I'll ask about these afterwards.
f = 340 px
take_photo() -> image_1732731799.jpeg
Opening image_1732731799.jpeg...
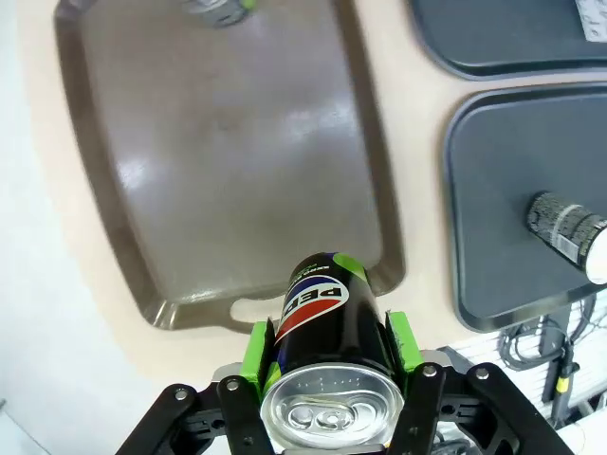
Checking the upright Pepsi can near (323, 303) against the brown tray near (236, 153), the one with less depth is the upright Pepsi can.
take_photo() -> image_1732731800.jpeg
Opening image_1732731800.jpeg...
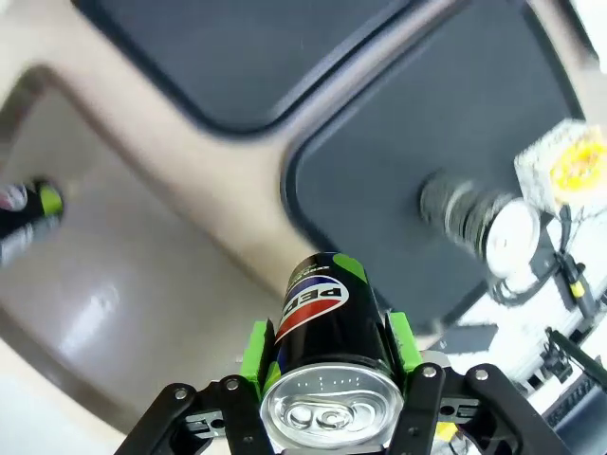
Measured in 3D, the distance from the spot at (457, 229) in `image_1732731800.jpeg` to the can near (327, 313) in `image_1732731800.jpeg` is 0.170 m.
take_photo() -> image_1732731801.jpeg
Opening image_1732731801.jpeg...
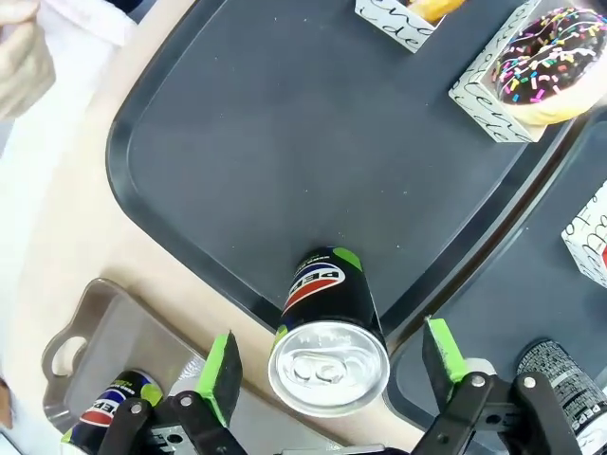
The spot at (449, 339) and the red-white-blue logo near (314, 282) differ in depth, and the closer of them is the spot at (449, 339).
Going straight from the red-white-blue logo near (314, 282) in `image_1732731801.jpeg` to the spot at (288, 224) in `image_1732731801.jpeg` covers 0.078 m.
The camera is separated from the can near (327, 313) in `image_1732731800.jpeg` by 0.122 m.
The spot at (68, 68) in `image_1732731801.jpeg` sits 0.213 m from the camera.
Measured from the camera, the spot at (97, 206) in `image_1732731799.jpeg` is 0.302 m away.
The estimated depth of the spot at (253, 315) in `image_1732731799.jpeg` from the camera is 0.357 m.
